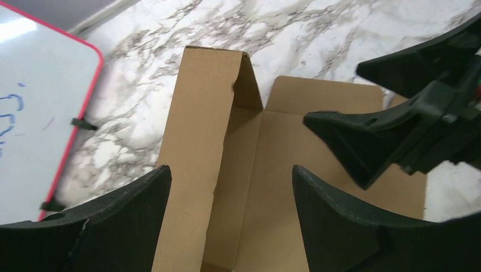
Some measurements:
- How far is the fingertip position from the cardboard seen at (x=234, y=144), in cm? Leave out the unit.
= 24.8
